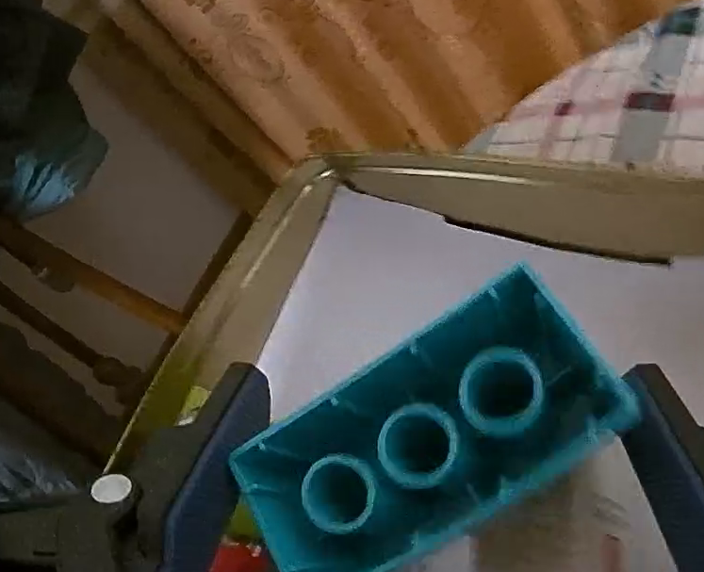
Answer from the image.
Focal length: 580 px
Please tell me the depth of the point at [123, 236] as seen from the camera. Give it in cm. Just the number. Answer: 126.6
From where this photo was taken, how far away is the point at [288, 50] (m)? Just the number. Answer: 0.818
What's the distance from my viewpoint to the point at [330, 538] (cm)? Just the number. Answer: 9.8
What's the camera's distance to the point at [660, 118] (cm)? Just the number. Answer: 19.1
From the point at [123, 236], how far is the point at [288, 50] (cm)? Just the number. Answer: 66.8
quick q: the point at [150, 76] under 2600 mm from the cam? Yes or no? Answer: yes
